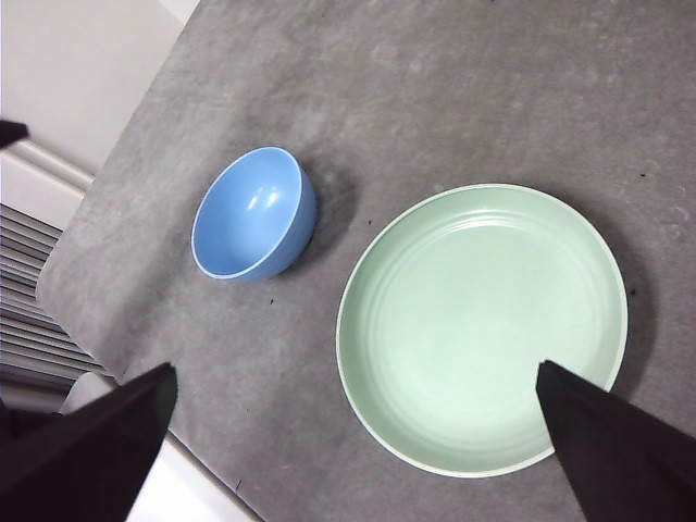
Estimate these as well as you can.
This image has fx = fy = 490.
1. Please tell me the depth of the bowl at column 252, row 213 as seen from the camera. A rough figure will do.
Roughly 51 cm
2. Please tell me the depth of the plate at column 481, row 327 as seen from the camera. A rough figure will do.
Roughly 34 cm
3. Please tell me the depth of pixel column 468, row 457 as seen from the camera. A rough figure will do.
Roughly 31 cm
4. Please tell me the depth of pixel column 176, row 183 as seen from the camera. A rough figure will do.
Roughly 64 cm
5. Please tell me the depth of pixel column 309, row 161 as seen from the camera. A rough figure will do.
Roughly 52 cm
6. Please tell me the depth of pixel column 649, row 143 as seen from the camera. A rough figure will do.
Roughly 33 cm
